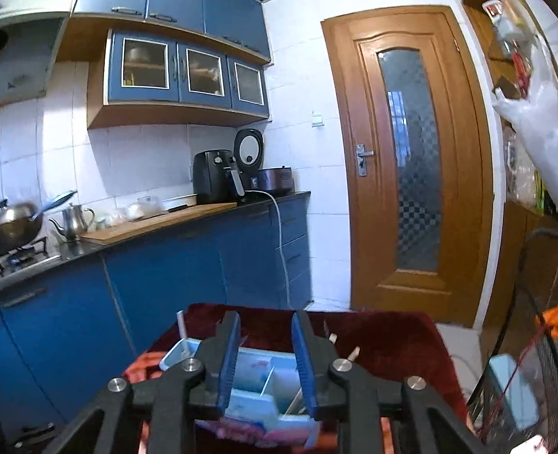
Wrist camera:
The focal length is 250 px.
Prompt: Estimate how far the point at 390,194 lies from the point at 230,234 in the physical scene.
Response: 0.89 m.

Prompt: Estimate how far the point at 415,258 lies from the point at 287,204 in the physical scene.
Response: 0.81 m.

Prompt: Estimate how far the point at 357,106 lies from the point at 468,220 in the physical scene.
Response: 0.87 m.

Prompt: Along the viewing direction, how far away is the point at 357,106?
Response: 1.27 m.

